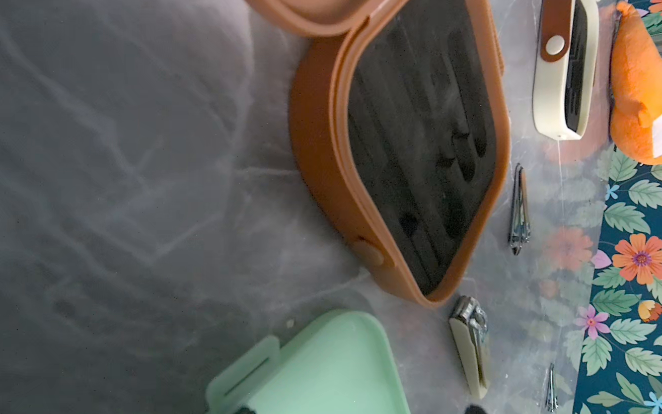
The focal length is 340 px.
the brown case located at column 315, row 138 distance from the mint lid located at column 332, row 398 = 88 millimeters
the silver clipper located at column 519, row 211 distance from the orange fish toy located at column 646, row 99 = 374 millimeters
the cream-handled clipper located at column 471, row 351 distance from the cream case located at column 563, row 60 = 201 millimeters
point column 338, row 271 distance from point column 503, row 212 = 161 millimeters
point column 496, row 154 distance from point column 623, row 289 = 644 millimeters
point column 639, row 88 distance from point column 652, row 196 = 257 millimeters
